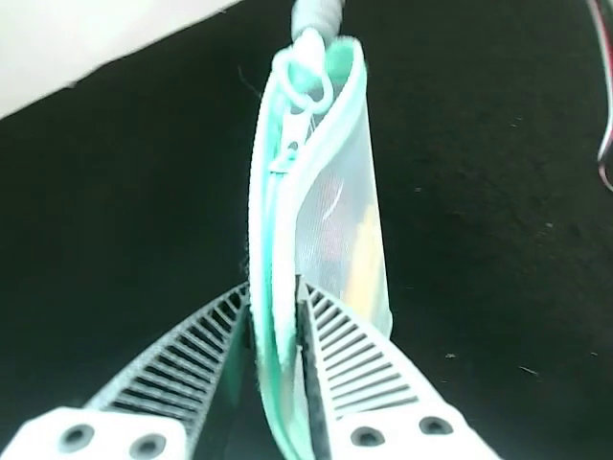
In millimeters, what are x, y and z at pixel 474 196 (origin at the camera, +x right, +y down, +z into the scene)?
(136, -21, 334)

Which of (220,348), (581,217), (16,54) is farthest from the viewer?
(16,54)

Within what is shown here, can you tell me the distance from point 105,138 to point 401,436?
0.393 m

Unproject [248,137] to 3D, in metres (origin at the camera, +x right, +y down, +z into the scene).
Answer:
(-0.042, -0.075, 0.376)

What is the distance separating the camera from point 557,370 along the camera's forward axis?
11.52 inches

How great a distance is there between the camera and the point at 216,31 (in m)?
0.417

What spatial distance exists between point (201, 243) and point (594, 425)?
30.3cm

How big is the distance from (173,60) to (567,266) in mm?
374

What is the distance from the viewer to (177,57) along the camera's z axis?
41.4 cm

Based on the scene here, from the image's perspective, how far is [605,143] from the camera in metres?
0.334

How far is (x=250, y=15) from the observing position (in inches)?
16.40

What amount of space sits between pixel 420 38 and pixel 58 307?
37.8 cm

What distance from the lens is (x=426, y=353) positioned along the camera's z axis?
307mm

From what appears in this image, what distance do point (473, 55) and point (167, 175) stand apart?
0.280 meters

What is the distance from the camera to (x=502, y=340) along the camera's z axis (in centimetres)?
30.2

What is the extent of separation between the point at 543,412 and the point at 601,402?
3.9 cm

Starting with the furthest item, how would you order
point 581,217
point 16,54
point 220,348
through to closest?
point 16,54
point 581,217
point 220,348

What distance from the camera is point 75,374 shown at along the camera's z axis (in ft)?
1.105

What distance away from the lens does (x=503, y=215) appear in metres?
0.327

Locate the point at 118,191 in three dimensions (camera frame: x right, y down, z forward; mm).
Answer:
(-154, -28, 378)

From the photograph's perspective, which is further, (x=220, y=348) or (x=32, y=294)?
(x=32, y=294)

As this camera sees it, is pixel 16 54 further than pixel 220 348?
Yes

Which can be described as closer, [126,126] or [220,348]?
[220,348]
